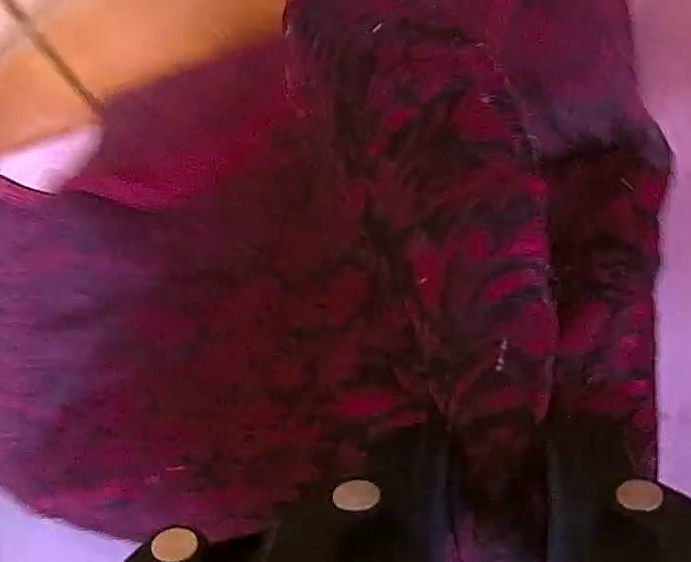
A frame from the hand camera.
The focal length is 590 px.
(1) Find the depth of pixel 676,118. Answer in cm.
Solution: Its depth is about 25.1 cm.
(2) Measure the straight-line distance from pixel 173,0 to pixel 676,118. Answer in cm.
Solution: Just about 53.3 cm.
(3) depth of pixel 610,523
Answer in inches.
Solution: 2.9 in or so.
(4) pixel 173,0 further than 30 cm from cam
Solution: yes
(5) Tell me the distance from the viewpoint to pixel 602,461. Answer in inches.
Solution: Depth: 3.3 in.
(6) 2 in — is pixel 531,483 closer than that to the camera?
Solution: no
